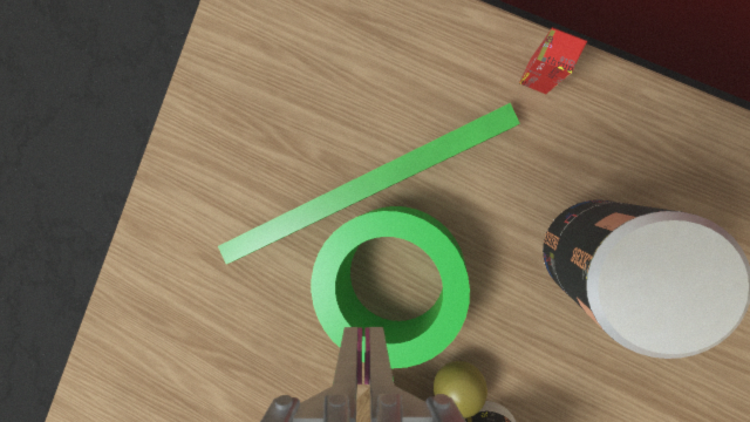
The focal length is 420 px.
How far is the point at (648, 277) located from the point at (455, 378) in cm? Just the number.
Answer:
15
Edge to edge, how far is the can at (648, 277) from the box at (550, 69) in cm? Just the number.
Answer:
8
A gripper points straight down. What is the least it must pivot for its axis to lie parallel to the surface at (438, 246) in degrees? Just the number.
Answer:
90
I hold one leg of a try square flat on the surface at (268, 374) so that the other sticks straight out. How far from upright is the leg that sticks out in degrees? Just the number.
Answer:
0
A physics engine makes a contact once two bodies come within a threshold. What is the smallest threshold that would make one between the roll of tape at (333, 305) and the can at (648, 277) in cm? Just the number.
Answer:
6
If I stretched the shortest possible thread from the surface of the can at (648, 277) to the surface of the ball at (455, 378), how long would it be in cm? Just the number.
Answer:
9
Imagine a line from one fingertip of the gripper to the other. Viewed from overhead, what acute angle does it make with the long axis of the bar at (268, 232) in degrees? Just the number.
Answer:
26
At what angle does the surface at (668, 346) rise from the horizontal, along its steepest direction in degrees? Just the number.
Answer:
0
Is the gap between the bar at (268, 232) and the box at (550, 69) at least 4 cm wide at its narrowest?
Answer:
no
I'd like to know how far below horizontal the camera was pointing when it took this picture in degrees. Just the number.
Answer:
79
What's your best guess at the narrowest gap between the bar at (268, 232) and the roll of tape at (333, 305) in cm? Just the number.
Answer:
1
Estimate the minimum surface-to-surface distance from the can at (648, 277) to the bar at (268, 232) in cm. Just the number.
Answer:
7
